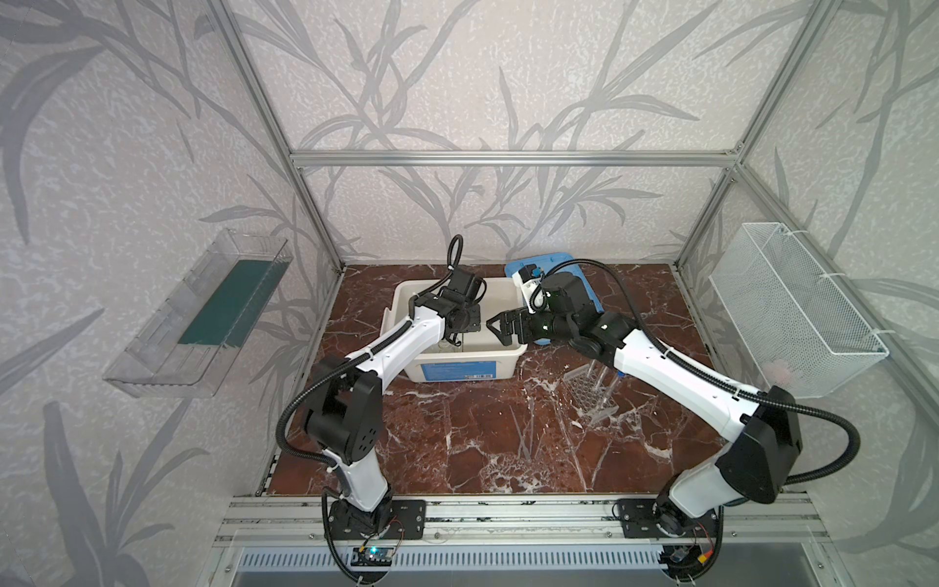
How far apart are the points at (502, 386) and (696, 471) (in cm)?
48.9
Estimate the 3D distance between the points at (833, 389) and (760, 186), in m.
0.497
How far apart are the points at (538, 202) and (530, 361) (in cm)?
48.3
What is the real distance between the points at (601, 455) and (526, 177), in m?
0.758
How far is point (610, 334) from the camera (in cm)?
55.5
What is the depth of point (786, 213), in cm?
82.7
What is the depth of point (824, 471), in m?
0.453
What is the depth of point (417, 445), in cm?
85.5
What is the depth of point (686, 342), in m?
1.045
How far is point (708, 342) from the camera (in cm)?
107.0
